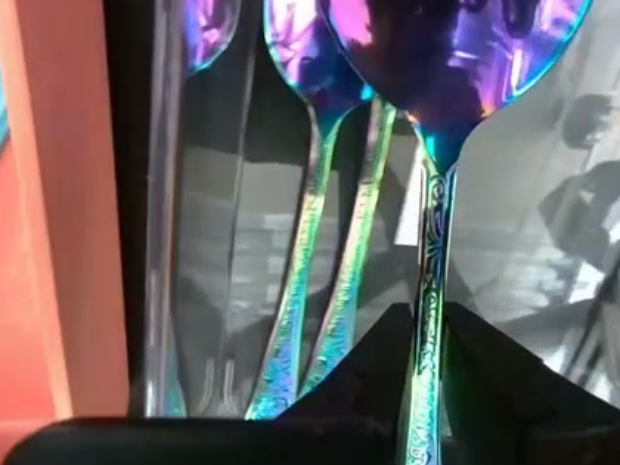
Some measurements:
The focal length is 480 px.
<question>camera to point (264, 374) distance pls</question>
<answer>0.189 m</answer>
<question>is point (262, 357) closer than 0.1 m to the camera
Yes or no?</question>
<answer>no</answer>
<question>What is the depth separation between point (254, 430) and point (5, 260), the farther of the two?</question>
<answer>0.121 m</answer>
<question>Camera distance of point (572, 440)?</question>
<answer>0.044 m</answer>
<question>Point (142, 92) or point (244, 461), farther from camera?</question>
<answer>point (142, 92)</answer>
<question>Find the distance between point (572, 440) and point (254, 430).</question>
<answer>0.032 m</answer>
